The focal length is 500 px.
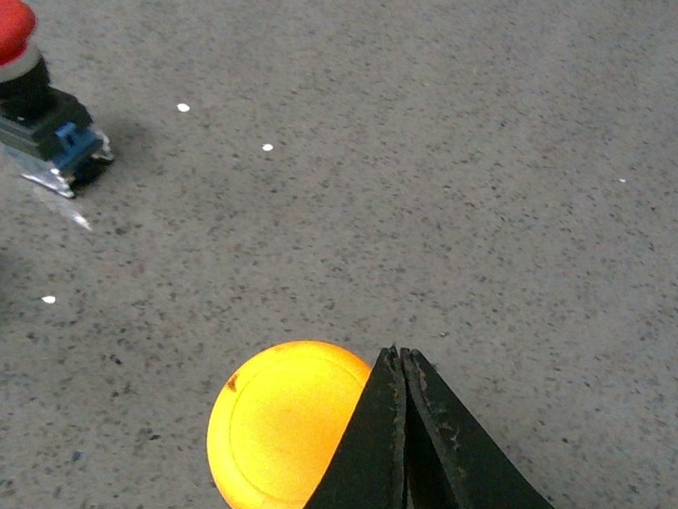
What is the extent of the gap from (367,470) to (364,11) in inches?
12.46

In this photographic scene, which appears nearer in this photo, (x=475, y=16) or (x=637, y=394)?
(x=637, y=394)

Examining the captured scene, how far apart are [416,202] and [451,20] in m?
0.156

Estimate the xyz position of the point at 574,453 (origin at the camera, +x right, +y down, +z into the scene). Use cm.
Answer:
(8.1, 6.8, 16.9)

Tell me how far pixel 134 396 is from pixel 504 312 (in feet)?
0.472

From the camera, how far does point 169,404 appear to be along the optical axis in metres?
0.178

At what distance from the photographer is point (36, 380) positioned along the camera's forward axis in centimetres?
18.2

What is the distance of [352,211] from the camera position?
228mm

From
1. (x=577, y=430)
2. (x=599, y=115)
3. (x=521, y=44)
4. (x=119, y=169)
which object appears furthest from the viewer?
(x=521, y=44)

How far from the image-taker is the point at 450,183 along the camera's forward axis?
0.779 feet

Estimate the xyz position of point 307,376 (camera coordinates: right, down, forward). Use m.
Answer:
(-0.006, 0.025, 0.102)

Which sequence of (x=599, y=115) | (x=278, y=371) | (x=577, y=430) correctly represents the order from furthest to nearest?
1. (x=599, y=115)
2. (x=577, y=430)
3. (x=278, y=371)

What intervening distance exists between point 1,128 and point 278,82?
137 millimetres

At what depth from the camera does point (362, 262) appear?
8.35 inches

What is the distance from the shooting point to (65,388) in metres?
0.181

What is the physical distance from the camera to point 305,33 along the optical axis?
0.308m

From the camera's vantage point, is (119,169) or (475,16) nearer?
(119,169)

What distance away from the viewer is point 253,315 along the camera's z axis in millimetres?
198

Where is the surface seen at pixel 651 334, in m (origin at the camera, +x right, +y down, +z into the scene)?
(0.123, 0.031, 0.194)

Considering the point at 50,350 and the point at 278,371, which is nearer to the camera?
the point at 278,371

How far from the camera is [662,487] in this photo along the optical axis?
0.163 m

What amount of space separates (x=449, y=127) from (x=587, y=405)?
0.490 feet

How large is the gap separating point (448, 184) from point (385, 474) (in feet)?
0.615
